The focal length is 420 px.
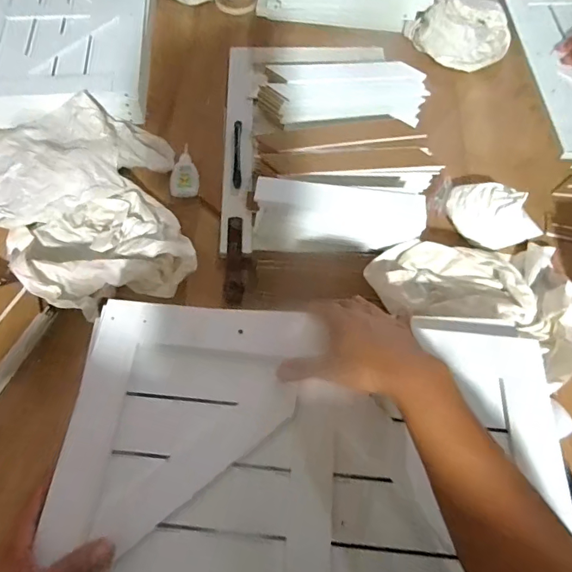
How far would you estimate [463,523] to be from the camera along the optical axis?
0.876 ft

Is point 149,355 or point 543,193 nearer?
point 149,355

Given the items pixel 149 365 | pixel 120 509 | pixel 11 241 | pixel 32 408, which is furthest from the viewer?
pixel 11 241

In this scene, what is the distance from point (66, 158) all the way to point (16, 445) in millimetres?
366

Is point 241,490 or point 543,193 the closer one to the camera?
point 241,490

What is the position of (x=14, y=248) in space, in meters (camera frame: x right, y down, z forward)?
(-0.362, -0.050, 0.553)

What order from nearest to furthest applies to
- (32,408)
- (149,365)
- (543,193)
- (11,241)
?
(149,365)
(32,408)
(11,241)
(543,193)

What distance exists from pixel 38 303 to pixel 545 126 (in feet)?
2.613

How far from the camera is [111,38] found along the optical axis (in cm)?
68.4

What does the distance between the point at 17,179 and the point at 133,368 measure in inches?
13.60

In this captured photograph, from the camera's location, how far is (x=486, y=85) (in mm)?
726

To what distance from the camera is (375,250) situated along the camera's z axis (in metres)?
0.558

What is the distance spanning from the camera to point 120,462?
35.9 centimetres

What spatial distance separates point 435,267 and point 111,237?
0.417 meters

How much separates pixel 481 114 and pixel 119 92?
0.586 metres

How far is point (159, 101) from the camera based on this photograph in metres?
0.712

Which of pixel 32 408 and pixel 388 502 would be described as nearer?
pixel 388 502

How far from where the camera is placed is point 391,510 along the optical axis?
0.353 metres

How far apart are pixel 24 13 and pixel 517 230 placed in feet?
2.849

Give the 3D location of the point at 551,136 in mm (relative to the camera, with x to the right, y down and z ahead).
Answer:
(425, -241, 678)

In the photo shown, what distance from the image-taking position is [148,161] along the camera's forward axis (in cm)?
62.8

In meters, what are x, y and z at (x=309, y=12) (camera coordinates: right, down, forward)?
(0.041, -0.494, 0.746)

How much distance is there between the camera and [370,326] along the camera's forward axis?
0.371 m
